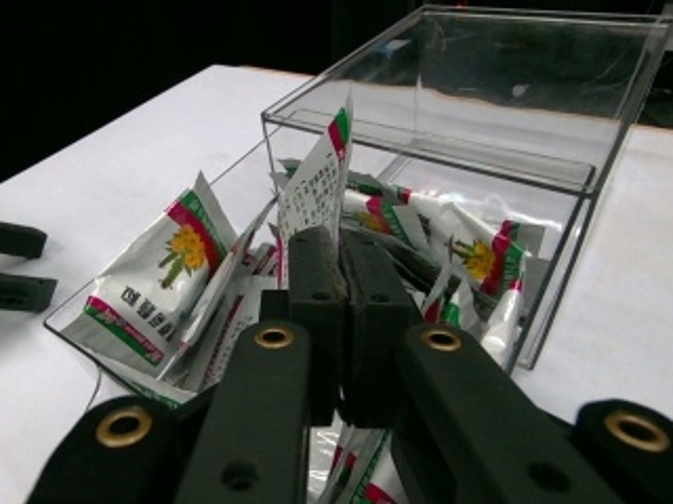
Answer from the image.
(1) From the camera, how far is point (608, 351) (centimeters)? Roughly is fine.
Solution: About 25 cm
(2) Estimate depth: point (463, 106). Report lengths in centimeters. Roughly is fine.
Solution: About 37 cm
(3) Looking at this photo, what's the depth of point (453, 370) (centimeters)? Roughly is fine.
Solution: About 7 cm
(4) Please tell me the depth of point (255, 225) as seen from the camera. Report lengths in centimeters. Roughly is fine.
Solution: About 19 cm
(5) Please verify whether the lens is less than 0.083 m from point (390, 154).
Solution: Nope
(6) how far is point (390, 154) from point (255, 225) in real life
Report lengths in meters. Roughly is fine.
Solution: About 0.07 m
